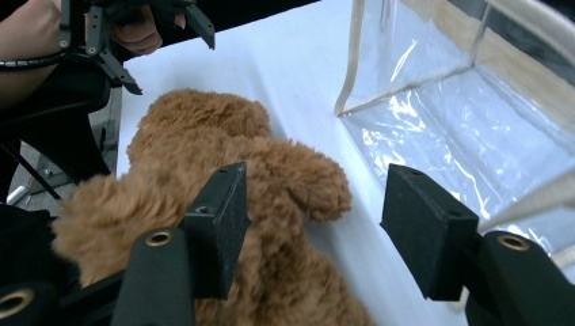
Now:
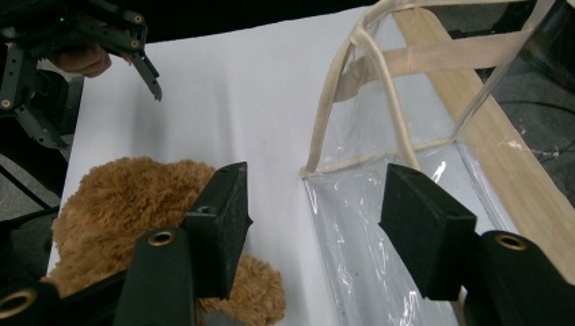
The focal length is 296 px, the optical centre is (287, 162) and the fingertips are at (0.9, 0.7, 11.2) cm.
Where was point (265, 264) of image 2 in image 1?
[325, 157]
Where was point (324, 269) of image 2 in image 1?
[378, 188]
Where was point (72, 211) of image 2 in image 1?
[147, 125]
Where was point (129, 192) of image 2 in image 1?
[195, 103]
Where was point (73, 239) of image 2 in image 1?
[151, 144]
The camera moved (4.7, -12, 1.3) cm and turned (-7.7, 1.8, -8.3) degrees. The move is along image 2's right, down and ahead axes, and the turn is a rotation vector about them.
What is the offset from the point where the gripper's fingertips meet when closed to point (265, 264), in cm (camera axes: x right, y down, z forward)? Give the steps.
Match in image 1: (325, 157)
Lens distortion: small
With the camera's turn undone = (325, 157) rotated by (7.7, -1.8, 8.3) degrees = (319, 122)
Disparity in y = 122 − 264 = -142 px
Pixels from centre = 122 − 162 = -40 px
Depth = (focal length × move down − pixels from centre × move ahead) / disparity = (296 × (-12) − (-40) × 1.3) / (-142) = (-3552 − (-52)) / (-142) = -3500 / (-142) = 24.6 cm
Right of the camera = (x − centre x) × depth / focal length = (265 − 287) × 24.6 / 296 = -1.8 cm
Down from the camera = (y − centre y) × depth / focal length = (264 − 162) × 24.6 / 296 = 8.5 cm
Offset = (right, down, depth) − fingertips = (-1.8, 8.5, 24.6) − (0.9, 0.7, 11.2) = (-2.7, 7.8, 13.4) cm
Between the fingers? no
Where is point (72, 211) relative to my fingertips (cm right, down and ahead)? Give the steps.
Match in image 1: (147, 125)
Lens distortion: small
With the camera's turn undone = (147, 125) rotated by (7.7, -1.8, 8.3) degrees = (141, 61)
Disparity in y = 61 − 211 = -150 px
Pixels from centre = 61 − 162 = -101 px
Depth = (focal length × move down − pixels from centre × move ahead) / disparity = (296 × (-12) − (-101) × 1.3) / (-150) = (-3552 − (-131.3)) / (-150) = -3420.7 / (-150) = 22.8 cm
Right of the camera = (x − centre x) × depth / focal length = (72 − 287) × 22.8 / 296 = -16.6 cm
Down from the camera = (y − centre y) × depth / focal length = (211 − 162) × 22.8 / 296 = 3.8 cm
Offset = (right, down, depth) − fingertips = (-16.6, 3.8, 22.8) − (0.9, 0.7, 11.2) = (-17.5, 3.1, 11.6) cm
Between the fingers? no
